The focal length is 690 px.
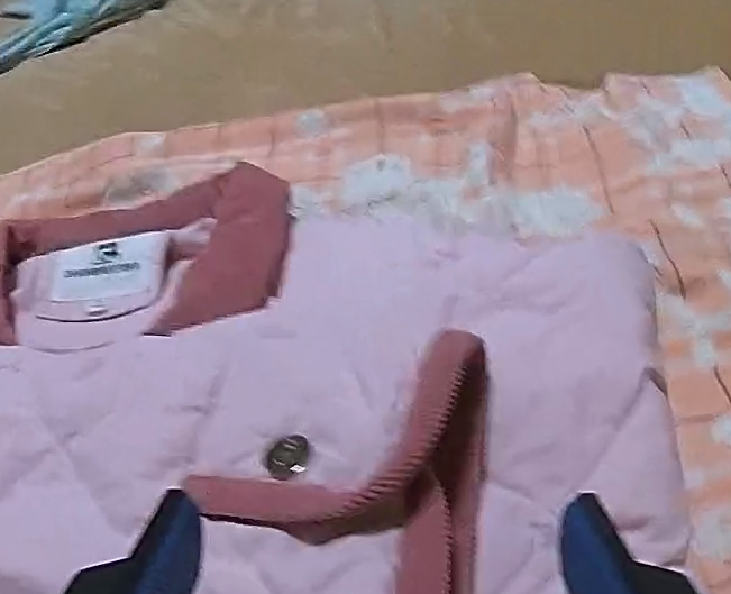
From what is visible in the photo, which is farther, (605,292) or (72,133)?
(72,133)

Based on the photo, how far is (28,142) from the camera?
0.630 m

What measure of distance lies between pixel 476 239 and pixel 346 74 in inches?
12.34

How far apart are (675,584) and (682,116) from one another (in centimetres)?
44.4

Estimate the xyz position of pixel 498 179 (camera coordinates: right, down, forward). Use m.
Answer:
(0.079, -0.071, 0.407)

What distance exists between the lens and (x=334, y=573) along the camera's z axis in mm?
184

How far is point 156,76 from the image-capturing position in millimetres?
688

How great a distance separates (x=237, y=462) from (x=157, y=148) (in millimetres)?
361

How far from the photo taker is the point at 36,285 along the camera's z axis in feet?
1.281

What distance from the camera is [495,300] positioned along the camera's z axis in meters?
0.261

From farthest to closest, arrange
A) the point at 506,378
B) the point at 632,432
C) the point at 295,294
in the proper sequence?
the point at 295,294 → the point at 506,378 → the point at 632,432

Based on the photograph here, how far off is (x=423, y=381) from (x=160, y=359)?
0.330ft

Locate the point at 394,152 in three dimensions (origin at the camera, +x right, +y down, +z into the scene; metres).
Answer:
(0.019, -0.096, 0.449)

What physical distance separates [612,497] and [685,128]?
1.093ft

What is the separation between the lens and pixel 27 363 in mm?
257

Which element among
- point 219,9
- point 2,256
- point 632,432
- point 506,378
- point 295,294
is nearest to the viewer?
point 632,432

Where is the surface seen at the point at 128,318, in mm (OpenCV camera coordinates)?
(-127, 11, 355)

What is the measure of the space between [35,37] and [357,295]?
2.812 feet

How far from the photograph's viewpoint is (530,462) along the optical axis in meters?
0.209

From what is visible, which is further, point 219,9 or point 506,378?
point 219,9

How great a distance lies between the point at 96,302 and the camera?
36.8 cm

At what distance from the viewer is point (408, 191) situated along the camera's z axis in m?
0.416
